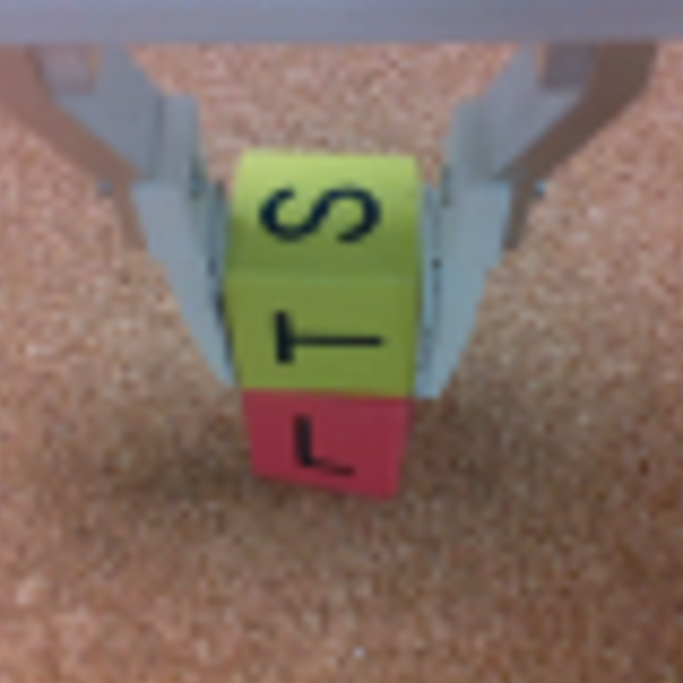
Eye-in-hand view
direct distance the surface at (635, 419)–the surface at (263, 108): 157 mm
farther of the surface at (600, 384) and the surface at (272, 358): The surface at (600, 384)
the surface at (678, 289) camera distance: 241 mm
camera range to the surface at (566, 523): 199 mm
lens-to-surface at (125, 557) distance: 198 mm
